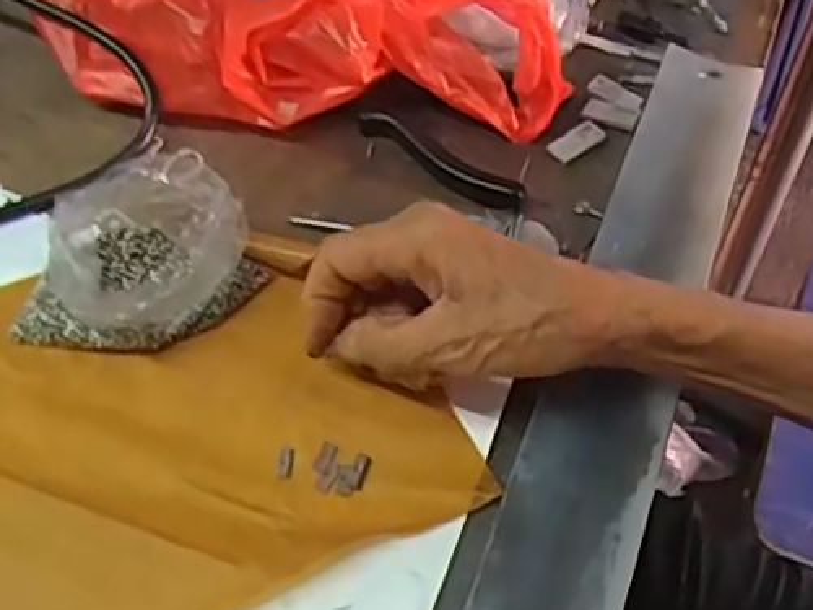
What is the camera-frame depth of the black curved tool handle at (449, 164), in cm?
45.1
